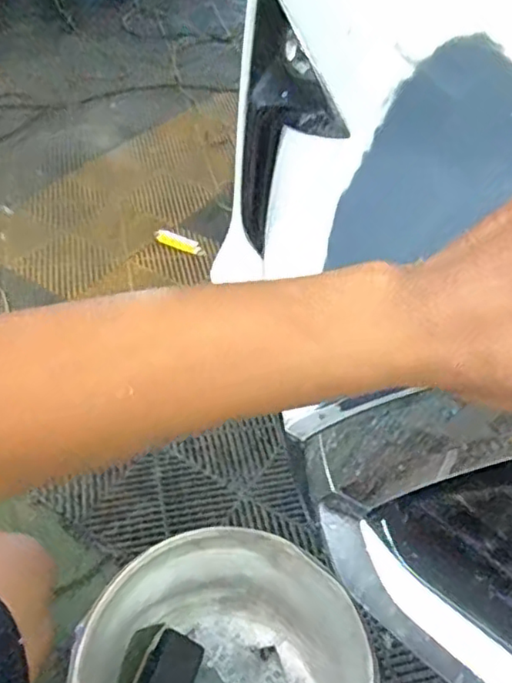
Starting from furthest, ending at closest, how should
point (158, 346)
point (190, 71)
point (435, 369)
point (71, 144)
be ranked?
point (190, 71) > point (71, 144) > point (435, 369) > point (158, 346)

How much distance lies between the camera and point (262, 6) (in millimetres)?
565

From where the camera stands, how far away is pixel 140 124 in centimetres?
197.7

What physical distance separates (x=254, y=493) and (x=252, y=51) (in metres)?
0.716

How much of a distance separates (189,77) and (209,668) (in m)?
2.326

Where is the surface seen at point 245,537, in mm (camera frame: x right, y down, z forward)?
(-12, 223, 693)

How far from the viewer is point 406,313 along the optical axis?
29.2 centimetres

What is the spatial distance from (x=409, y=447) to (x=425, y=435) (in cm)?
1.9

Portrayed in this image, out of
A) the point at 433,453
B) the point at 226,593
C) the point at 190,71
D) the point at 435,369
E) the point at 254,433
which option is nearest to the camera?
the point at 435,369

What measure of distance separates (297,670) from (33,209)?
133.6 centimetres

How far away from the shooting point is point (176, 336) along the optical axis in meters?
0.266

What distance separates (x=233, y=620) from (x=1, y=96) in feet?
6.453

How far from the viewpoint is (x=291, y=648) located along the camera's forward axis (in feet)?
2.684

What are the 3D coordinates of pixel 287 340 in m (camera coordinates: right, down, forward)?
(0.014, 0.000, 0.281)

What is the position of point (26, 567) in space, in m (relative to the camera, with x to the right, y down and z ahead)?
(-0.250, 0.246, 0.668)

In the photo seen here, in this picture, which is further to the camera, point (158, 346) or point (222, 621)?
point (222, 621)

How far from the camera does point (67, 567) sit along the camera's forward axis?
95.1cm

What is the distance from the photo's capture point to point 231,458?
1119 millimetres

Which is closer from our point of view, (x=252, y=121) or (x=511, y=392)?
(x=511, y=392)

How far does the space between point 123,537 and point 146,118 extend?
1429 mm

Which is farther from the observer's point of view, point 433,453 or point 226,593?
point 226,593

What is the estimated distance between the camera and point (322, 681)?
79.2cm

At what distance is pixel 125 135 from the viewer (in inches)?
77.58
